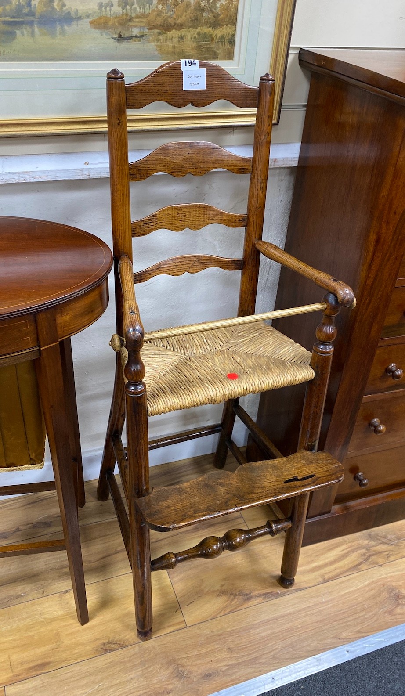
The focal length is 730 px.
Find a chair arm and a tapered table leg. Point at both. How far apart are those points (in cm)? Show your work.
Chair arm: at (309, 273), depth: about 153.5 cm
Tapered table leg: at (60, 457), depth: about 143.5 cm
Gap in the image plane: about 62.7 cm
Depth gap = 153.5 - 143.5 = 10.0 cm
Straight-line distance = sqrt(gap in the image plane^2 + depth gap^2) = sqrt(62.7^2 + 10.0^2) = 63.5 cm
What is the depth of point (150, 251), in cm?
180.3
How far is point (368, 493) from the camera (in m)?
1.952
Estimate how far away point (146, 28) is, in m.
1.546
